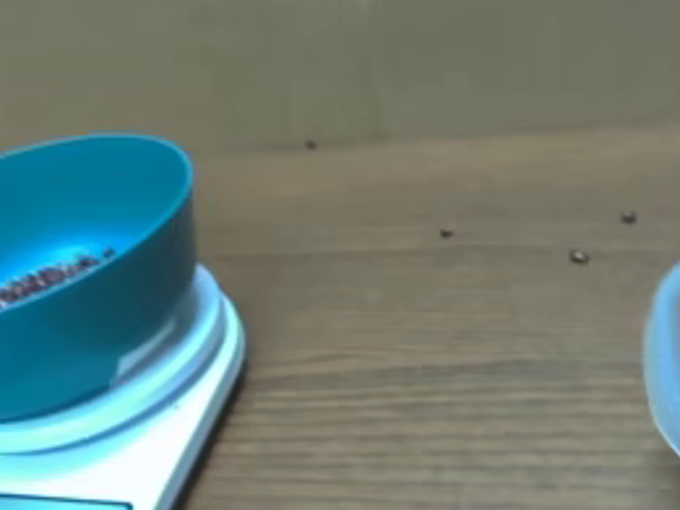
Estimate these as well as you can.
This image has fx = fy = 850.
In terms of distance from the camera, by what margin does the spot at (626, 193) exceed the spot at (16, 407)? Roughly 16.4 cm
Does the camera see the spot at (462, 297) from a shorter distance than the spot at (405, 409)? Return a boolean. False
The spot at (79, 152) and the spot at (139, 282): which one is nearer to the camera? The spot at (139, 282)
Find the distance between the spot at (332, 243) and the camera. Roughly 51.1 cm
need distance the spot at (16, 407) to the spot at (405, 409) Roughly 16.1 cm
